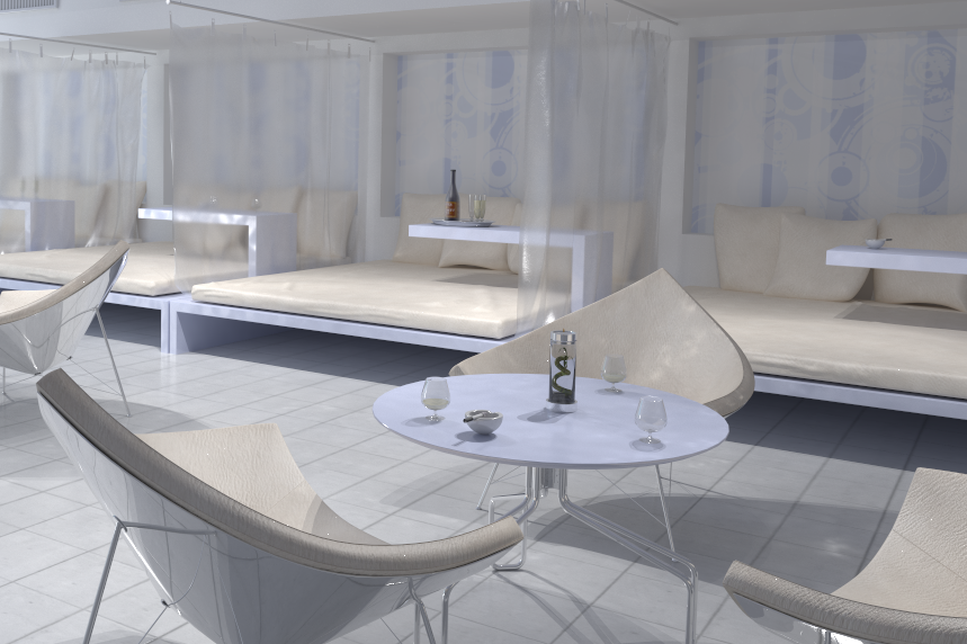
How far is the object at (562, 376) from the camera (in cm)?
238.4
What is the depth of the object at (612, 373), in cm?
259.2
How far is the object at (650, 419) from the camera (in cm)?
212.6
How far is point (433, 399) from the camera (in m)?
2.244
